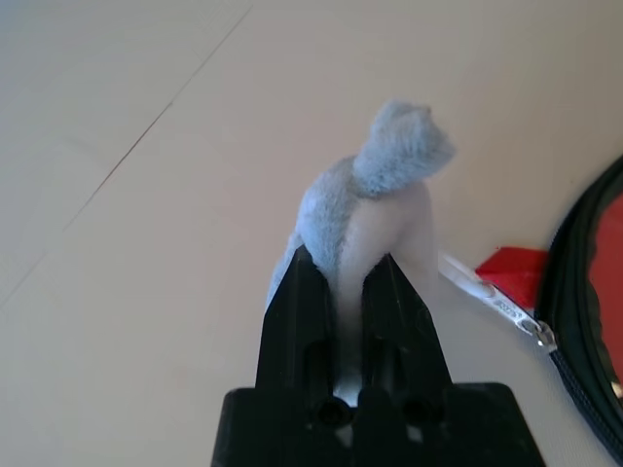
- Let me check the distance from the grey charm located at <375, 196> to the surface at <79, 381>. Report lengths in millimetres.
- 229 millimetres
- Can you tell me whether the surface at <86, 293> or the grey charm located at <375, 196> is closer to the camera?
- the grey charm located at <375, 196>
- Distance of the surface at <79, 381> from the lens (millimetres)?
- 235 millimetres
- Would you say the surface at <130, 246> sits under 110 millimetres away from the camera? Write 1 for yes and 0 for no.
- 0
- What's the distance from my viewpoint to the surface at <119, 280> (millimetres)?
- 265 millimetres
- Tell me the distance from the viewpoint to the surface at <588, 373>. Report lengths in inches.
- 5.8 inches
